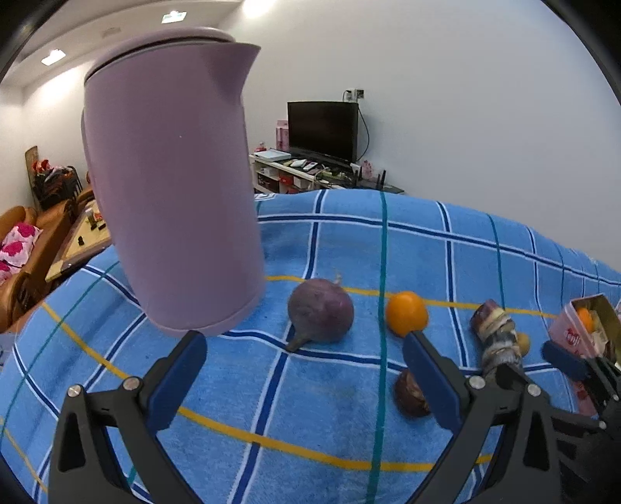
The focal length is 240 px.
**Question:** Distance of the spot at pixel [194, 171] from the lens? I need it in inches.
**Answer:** 4.9 inches.

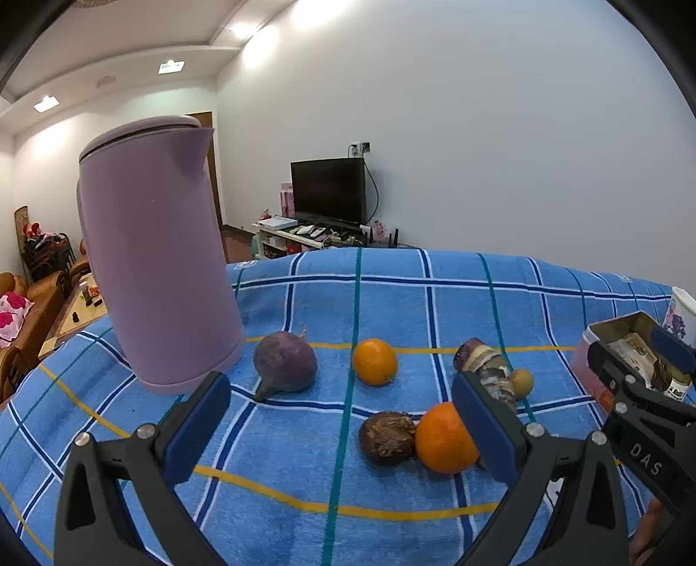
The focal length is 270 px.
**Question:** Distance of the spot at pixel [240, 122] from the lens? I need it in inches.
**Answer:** 106.9 inches.

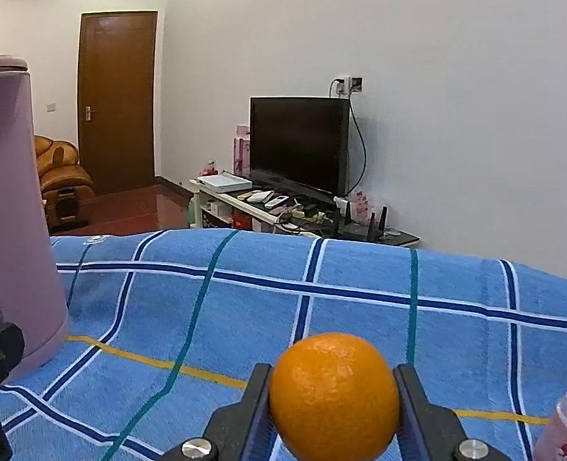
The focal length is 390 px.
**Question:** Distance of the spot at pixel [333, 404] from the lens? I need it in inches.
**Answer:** 3.5 inches.

